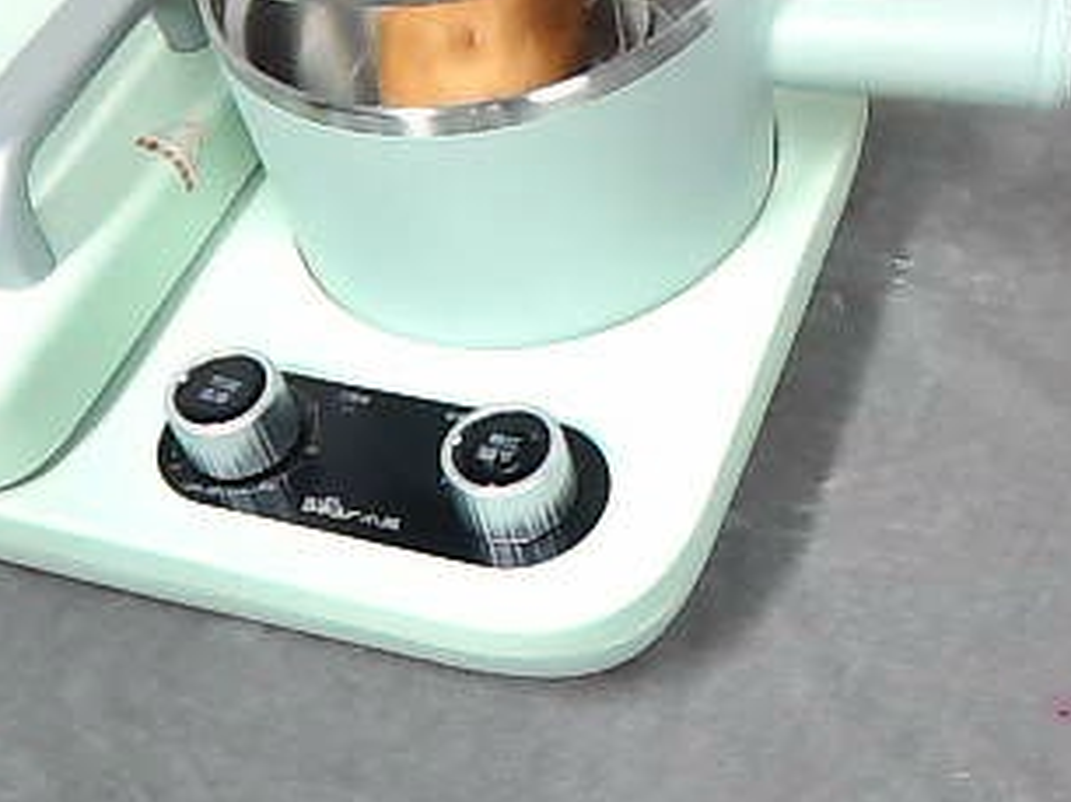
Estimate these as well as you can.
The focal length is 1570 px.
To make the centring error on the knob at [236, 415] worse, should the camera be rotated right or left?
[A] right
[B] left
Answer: A
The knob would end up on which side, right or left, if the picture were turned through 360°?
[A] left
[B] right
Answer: A
